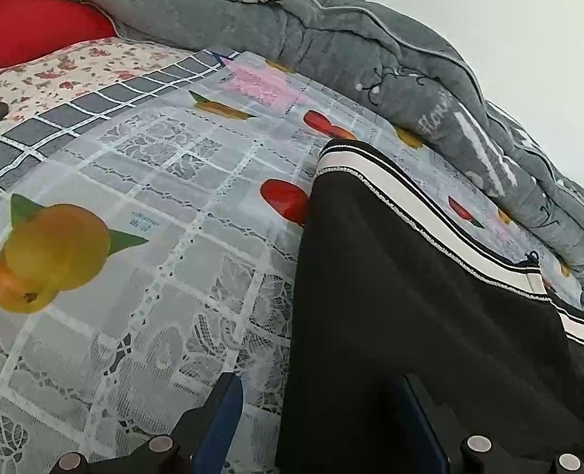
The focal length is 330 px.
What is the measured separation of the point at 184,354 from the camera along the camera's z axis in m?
0.114

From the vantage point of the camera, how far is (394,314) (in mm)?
147

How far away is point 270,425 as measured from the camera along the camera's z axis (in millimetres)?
110

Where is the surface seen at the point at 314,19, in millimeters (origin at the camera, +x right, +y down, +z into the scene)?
(28, -382, 478)

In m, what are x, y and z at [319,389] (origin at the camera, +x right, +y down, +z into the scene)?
(0.010, 0.057, 0.112)

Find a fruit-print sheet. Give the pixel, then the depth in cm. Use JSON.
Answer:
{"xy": [110, 247], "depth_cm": 13.3}

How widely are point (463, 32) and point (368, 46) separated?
1.167 ft

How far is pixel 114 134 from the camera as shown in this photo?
0.659 feet

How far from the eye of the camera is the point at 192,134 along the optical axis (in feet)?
0.805

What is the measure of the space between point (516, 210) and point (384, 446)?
1.938 ft

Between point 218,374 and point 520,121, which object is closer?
point 218,374

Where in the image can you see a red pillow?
(11, 28)

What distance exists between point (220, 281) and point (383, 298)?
0.077 meters

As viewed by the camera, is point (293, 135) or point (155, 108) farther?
point (293, 135)

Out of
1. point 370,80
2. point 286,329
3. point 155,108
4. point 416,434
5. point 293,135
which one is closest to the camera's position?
point 416,434

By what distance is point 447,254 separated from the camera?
233 mm

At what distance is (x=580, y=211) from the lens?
49.0cm

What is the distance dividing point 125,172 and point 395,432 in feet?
0.633

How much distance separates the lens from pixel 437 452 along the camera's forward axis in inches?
2.49

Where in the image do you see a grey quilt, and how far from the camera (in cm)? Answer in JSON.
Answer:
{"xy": [325, 44], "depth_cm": 48.9}
